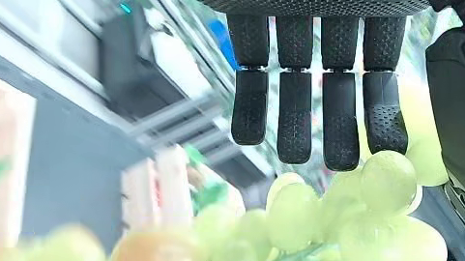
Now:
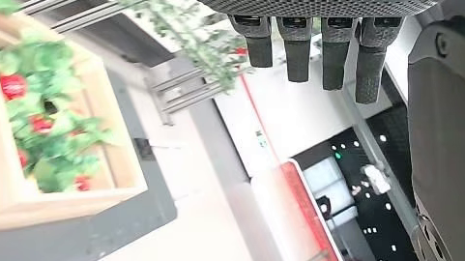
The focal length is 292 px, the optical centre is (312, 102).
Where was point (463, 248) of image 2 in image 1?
on the gripper
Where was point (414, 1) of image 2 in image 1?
on the gripper
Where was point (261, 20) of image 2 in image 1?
on the gripper
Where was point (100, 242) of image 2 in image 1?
out of view
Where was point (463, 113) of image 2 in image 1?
on the gripper
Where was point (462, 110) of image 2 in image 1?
on the gripper
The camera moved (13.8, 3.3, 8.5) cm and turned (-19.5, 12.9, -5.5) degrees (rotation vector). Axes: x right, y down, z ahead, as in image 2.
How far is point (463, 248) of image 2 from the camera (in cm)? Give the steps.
Match in image 1: it moves with the camera, so can't triangulate
Estimated depth: about 7.8 cm
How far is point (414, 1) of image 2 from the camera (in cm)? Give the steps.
Match in image 1: it moves with the camera, so can't triangulate
Estimated depth: about 8.3 cm
